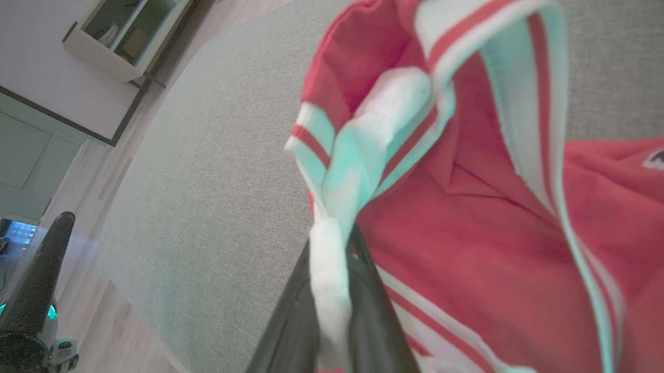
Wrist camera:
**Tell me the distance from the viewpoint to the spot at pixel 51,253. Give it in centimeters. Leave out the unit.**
16.8

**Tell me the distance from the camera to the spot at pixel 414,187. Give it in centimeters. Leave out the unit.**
13.0

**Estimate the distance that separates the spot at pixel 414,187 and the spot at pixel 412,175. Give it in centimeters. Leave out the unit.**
0.7

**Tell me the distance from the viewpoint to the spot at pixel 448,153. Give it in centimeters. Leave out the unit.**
12.2

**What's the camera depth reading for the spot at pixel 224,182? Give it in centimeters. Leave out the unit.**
26.8

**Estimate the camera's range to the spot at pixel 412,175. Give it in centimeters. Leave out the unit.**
13.2

